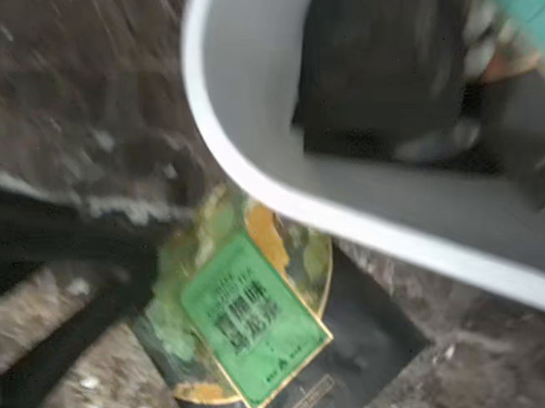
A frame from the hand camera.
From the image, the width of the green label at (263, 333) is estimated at 4.7 cm.
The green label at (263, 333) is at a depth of 19.3 cm.
